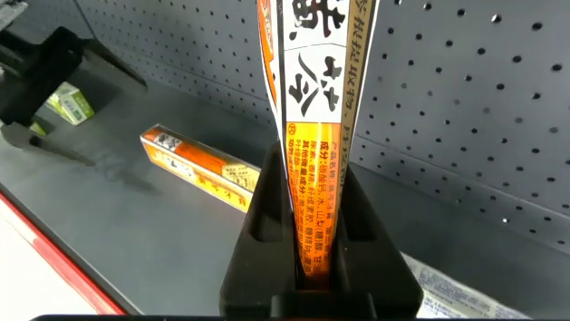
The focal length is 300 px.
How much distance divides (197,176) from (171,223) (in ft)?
0.23

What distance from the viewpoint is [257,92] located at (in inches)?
17.21

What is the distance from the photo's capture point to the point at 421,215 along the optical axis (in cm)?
35.7

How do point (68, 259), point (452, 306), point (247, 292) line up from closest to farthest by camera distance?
point (247, 292), point (452, 306), point (68, 259)

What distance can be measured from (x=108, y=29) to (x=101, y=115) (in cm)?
18.0

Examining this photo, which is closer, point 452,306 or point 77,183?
point 452,306

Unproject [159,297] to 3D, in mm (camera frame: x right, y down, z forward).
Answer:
(-135, 148, 316)

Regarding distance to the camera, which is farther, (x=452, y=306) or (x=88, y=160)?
(x=88, y=160)

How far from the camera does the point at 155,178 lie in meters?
0.42

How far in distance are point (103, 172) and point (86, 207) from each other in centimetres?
5.8

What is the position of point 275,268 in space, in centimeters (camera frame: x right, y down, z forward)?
(-0.2, 2.6, 7.2)

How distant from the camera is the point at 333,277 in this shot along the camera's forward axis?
3.25 inches

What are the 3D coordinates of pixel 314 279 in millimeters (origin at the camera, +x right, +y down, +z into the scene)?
(8, 33, 82)

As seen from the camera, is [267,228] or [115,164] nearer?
[267,228]

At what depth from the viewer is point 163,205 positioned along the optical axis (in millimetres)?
395

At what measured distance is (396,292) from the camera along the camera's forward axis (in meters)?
0.07

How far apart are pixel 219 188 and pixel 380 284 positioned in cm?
31.3

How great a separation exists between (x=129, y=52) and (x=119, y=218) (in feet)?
1.14

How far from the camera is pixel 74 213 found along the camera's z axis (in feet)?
1.28

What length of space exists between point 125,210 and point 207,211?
11.4 cm

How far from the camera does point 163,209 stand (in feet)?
1.28

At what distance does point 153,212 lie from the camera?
38.9 centimetres

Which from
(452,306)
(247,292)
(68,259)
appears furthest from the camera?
(68,259)
